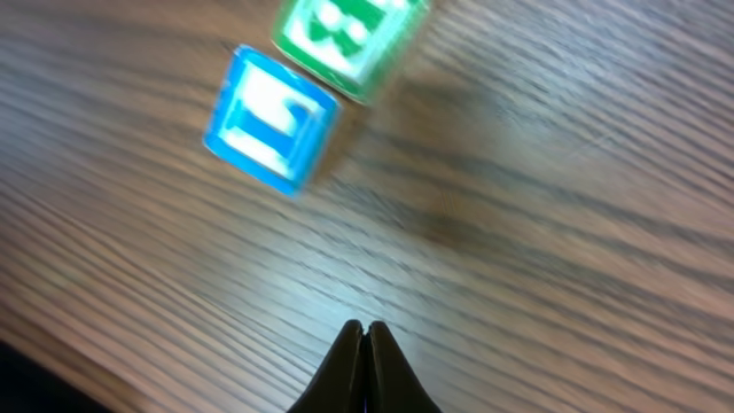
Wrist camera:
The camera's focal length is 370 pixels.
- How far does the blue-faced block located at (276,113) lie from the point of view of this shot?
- It's roughly 10 centimetres from the lens.
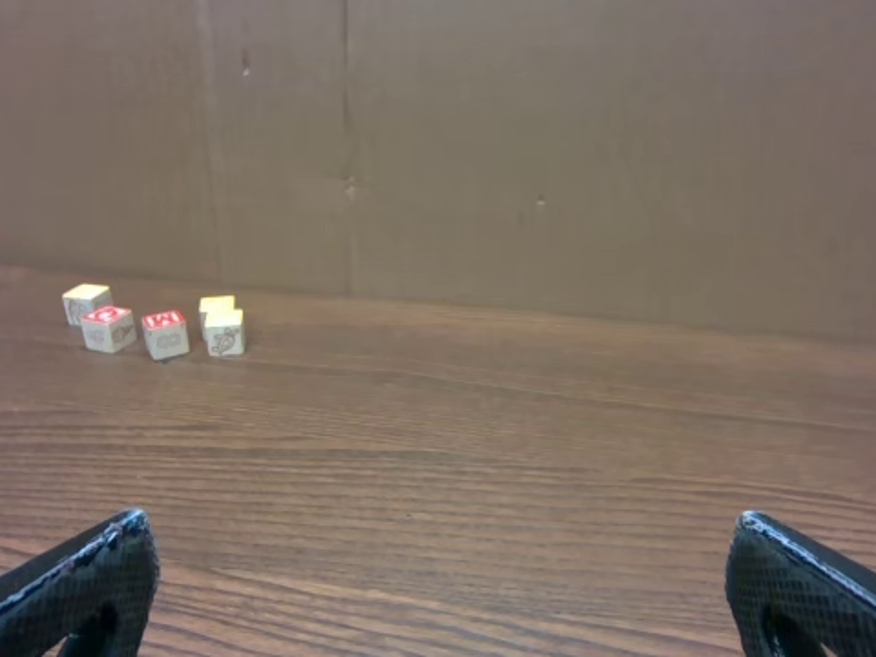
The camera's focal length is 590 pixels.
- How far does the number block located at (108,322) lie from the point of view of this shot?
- It's roughly 50 centimetres from the lens.
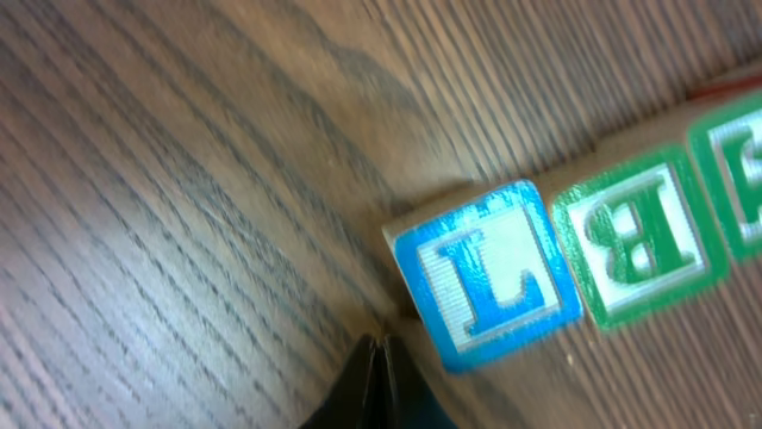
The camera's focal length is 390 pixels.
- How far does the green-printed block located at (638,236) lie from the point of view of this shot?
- It's roughly 7 centimetres from the lens.
